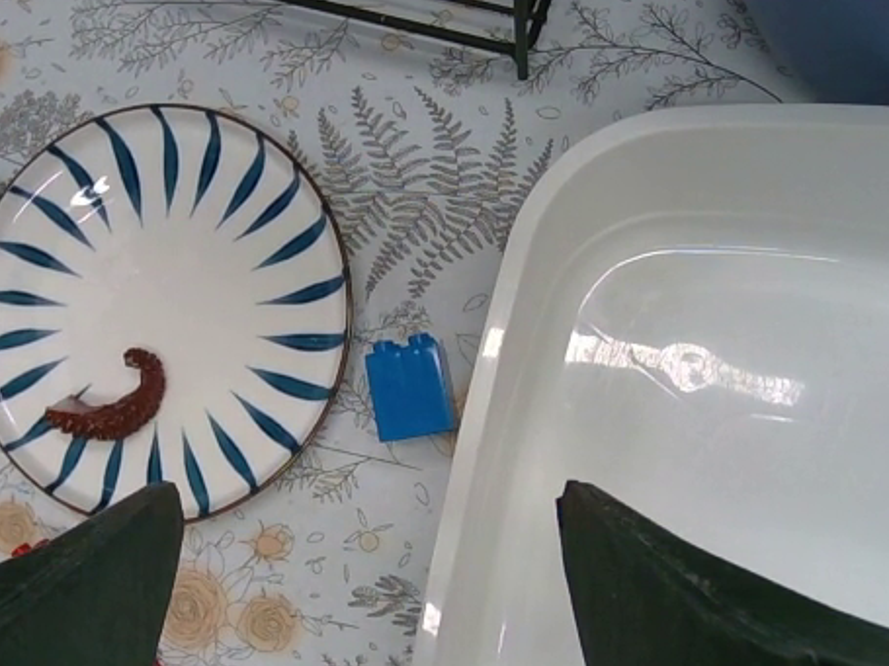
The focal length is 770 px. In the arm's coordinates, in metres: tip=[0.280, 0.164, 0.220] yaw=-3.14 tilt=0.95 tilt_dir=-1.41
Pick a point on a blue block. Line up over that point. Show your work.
Blue block: pixel (407, 377)
Where the gripper would land: (450, 476)
Error right in the picture ≈ -0.024 m
Error up in the picture ≈ 0.039 m
Picture right, in the arm's axes = (cos(yaw), sin(yaw)) = (cos(-3.14), sin(-3.14)) = (-1.000, -0.002)
Picture up, in the arm's axes = (-sin(yaw), cos(yaw)) = (0.002, -1.000)
Move = error right · picture right + error up · picture up = -0.024 · (-1.000, -0.002) + 0.039 · (0.002, -1.000) = (0.024, -0.039) m
Target = tip + move = (0.280, 0.164) + (0.024, -0.039) = (0.304, 0.125) m
Distance to move = √(0.024² + (-0.039)²) = 0.046 m
Lined up before the move (within 0.02 m)? 0.046 ≥ 0.02, so no
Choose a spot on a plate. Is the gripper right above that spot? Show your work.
Plate: pixel (165, 231)
Where the gripper would land: (450, 476)
Error right in the picture ≈ -0.150 m
Error up in the picture ≈ 0.115 m
Picture right, in the arm's axes = (cos(yaw), sin(yaw)) = (cos(-3.14), sin(-3.14)) = (-1.000, -0.002)
Picture up, in the arm's axes = (-sin(yaw), cos(yaw)) = (0.002, -1.000)
Move = error right · picture right + error up · picture up = -0.150 · (-1.000, -0.002) + 0.115 · (0.002, -1.000) = (0.150, -0.115) m
Target = tip + move = (0.280, 0.164) + (0.150, -0.115) = (0.430, 0.049) m
Distance to move = √(0.150² + (-0.115)²) = 0.189 m
Lined up (within 0.02 m)? 0.189 ≥ 0.02, so no
